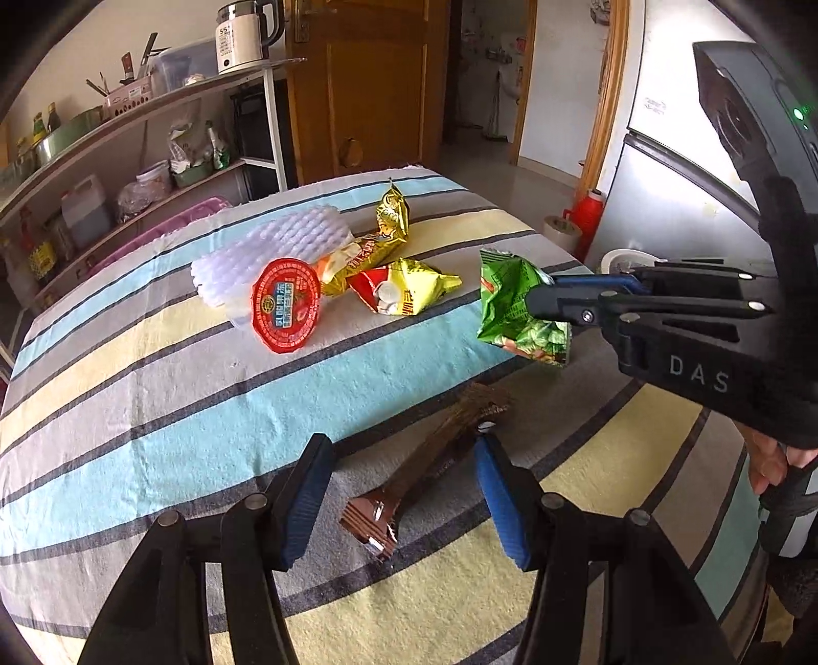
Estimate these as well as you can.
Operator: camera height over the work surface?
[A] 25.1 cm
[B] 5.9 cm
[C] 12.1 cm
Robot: C
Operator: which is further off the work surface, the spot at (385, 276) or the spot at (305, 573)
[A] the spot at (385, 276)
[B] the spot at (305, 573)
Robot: A
